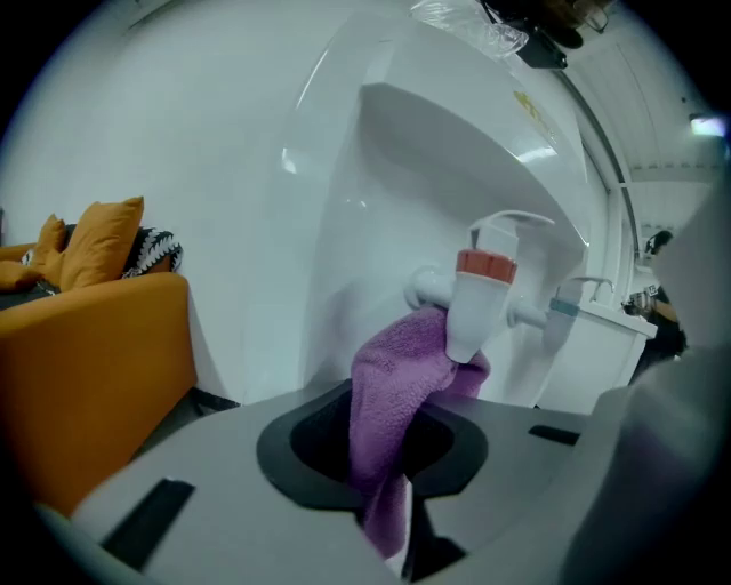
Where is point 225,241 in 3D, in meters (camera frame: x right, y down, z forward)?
(-0.371, -0.139, 0.371)

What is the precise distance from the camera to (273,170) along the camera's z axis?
1.150ft

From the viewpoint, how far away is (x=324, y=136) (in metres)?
0.323

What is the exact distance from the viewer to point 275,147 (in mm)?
337

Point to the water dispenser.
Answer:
[456,150]

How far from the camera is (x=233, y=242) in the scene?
0.375m

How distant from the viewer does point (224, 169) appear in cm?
32.6

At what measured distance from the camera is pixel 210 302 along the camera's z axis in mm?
393

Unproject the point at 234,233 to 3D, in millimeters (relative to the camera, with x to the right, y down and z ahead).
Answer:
(-341, -157, 371)

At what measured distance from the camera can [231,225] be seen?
14.38 inches

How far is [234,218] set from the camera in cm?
36.3
